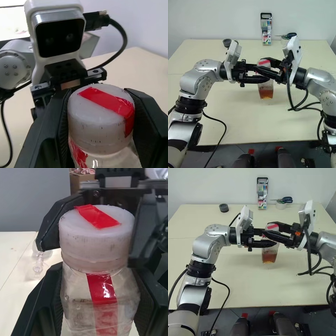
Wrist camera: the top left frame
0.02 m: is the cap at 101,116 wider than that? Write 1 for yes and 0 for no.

1

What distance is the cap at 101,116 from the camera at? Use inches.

Maybe 2.9 in.

